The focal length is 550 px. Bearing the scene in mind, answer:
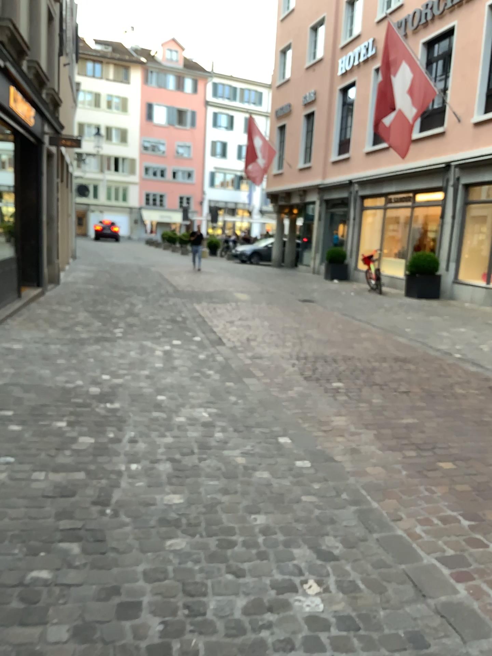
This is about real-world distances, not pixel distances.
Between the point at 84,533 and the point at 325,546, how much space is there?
106cm

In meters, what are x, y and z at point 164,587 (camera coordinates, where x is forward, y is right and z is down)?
(2.07, -0.30, 1.00)

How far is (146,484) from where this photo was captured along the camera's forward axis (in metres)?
2.92

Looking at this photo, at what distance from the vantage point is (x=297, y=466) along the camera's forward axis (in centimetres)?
331

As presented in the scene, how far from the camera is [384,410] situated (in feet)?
14.6

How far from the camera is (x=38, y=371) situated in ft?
16.0

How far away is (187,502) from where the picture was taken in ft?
9.02

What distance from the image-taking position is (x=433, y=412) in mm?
4410

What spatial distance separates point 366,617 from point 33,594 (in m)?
1.20

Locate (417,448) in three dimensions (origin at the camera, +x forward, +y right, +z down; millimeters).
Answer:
(3643, 1141, 843)

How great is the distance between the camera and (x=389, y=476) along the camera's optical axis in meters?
3.20

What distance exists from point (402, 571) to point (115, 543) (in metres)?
1.21

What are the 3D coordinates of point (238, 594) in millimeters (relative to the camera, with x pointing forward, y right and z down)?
(2057, -25, 1021)

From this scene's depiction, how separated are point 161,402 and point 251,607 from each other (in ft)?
8.10

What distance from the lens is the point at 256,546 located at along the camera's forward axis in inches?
94.2

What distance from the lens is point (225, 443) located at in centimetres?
359

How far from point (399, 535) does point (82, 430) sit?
2098mm
